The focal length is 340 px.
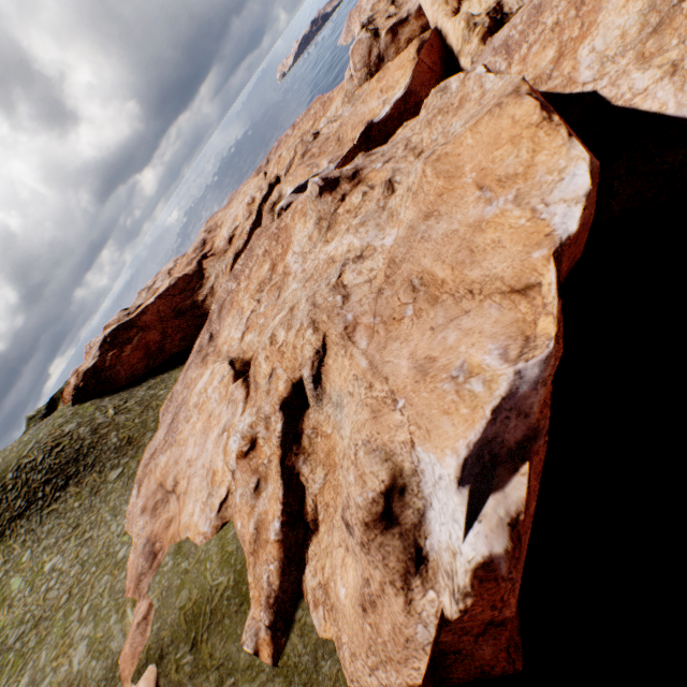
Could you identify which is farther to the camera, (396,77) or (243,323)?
(396,77)

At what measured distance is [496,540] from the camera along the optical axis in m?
9.57

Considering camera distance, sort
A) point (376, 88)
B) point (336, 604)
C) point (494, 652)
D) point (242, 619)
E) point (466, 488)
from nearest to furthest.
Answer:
1. point (466, 488)
2. point (494, 652)
3. point (336, 604)
4. point (242, 619)
5. point (376, 88)

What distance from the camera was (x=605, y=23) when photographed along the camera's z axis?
80.4ft

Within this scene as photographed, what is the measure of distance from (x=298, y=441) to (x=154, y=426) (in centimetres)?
2374

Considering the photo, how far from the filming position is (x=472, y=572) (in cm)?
955

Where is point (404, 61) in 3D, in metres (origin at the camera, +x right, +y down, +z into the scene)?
(7.27, -33.79, 41.19)

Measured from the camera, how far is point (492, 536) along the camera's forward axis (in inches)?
380

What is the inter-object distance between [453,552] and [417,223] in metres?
16.5

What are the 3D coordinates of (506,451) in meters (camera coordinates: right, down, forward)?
(5.46, 3.62, 11.54)

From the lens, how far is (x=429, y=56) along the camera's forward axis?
40.0 meters

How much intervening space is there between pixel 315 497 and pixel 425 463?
784 cm

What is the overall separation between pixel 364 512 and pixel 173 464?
66.4 feet

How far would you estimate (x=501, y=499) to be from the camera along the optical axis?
1044cm

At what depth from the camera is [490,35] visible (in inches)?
1407

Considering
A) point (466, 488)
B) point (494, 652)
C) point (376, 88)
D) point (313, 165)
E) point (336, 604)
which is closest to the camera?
point (466, 488)

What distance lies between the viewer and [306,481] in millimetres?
17953

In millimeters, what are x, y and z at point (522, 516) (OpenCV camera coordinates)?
(5158, 5004, 9914)

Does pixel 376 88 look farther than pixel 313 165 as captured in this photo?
Yes

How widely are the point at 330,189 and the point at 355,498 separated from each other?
27.3m

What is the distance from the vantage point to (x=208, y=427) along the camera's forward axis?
26.1 m

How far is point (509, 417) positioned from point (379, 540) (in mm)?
6327

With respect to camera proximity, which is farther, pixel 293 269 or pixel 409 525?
pixel 293 269
